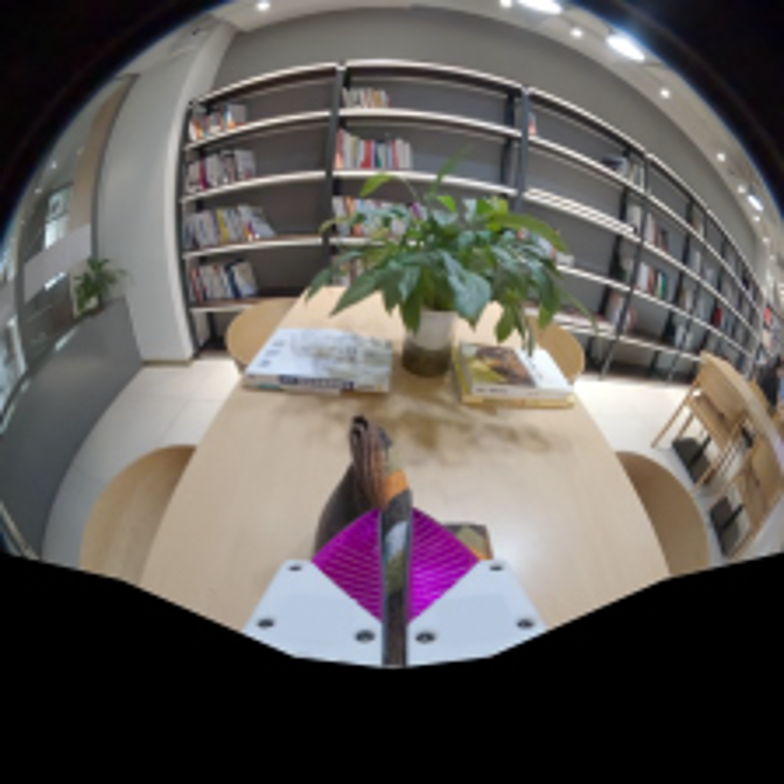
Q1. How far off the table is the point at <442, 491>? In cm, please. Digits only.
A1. 0.0

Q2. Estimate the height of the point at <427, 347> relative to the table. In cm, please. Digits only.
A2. 5.8

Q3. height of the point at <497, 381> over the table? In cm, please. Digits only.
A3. 3.9

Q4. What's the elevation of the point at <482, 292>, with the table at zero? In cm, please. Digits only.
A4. 21.0

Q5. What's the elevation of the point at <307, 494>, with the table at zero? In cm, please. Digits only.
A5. 0.0

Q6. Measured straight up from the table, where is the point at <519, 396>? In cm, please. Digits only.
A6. 2.2

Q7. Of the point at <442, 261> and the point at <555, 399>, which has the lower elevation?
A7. point at <555, 399>

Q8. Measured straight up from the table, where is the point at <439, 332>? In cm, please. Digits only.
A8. 8.9

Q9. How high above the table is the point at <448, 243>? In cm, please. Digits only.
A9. 25.3

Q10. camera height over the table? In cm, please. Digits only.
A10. 31.3

